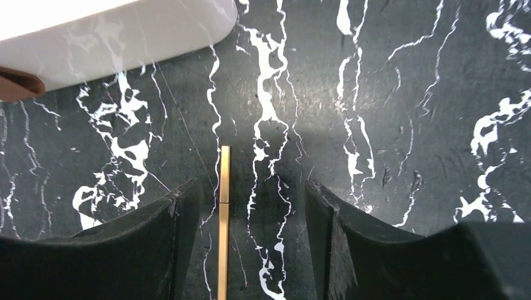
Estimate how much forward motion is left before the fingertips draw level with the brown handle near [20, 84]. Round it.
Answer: That'd be 5 centimetres.
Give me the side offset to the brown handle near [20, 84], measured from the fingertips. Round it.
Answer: Something like 13 centimetres to the left.
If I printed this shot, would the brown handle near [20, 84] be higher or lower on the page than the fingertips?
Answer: The brown handle near [20, 84] is higher in the shot.
